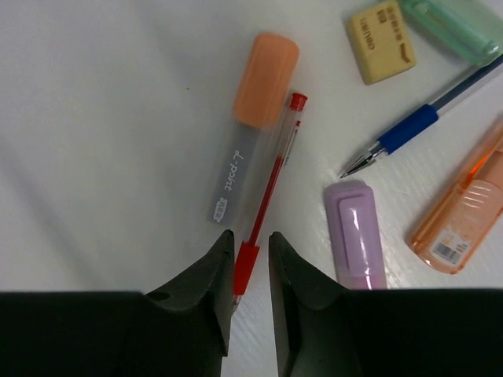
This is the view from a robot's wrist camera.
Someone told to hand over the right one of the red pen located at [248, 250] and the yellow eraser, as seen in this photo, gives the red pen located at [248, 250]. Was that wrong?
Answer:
yes
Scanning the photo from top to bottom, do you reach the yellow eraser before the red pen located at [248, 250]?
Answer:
yes
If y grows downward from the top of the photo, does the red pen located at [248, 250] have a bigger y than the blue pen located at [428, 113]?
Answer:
yes
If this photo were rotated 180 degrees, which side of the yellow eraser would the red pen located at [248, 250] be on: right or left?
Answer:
right
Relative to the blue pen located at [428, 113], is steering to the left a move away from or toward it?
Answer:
away from
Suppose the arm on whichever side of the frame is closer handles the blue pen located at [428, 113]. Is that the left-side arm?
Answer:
no
